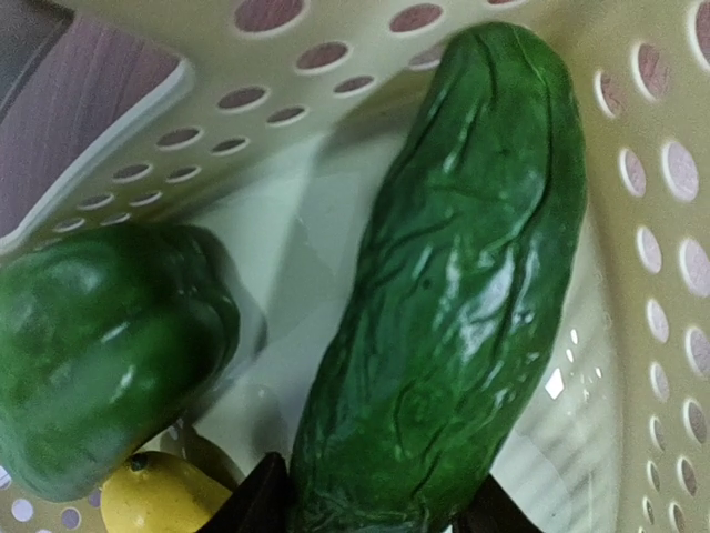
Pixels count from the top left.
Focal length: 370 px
Along the camera's viewing axis, point (x=264, y=255) is 3.8 in out.
The camera's distance to point (x=115, y=36) comes out to 3.8 in.
From the lens, point (x=342, y=217) is about 3.5 in away.
Point (x=195, y=376) sits 2.9 in from the camera.
Of point (x=163, y=400) and point (x=288, y=307), the shallower in depth is point (x=163, y=400).
